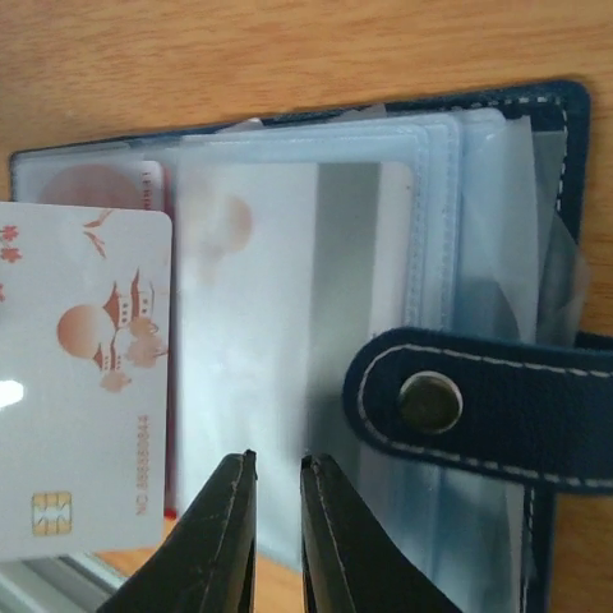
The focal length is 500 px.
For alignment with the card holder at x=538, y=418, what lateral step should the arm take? 1.5 in to the right.
